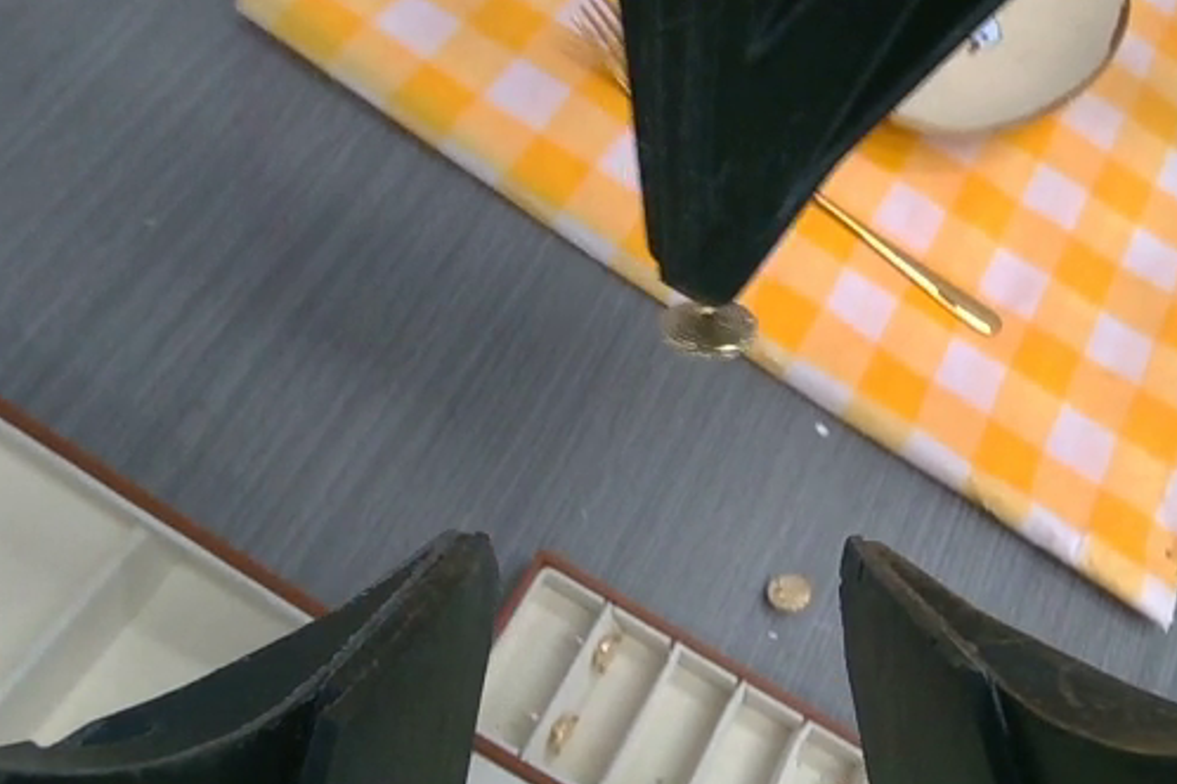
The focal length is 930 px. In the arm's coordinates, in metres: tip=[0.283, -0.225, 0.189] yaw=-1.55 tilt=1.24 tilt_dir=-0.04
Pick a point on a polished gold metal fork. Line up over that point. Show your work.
Polished gold metal fork: at (596, 22)
Where the gripper would land: (586, 668)
Error right in the picture ≈ -0.003 m
Error up in the picture ≈ 0.263 m
Picture right, in the arm's axes = (cos(yaw), sin(yaw)) = (cos(-1.55), sin(-1.55)) = (0.021, -1.000)
Picture up, in the arm's axes = (-sin(yaw), cos(yaw)) = (1.000, 0.021)
Move = error right × picture right + error up × picture up = -0.003 × (0.021, -1.000) + 0.263 × (1.000, 0.021) = (0.263, 0.009) m
New position = tip + move = (0.283, -0.225) + (0.263, 0.009) = (0.546, -0.216) m
Distance to move = √(0.263² + 0.009²) = 0.263 m
Lined up before moving (within 0.02 m)? 0.263 ≥ 0.02, so no
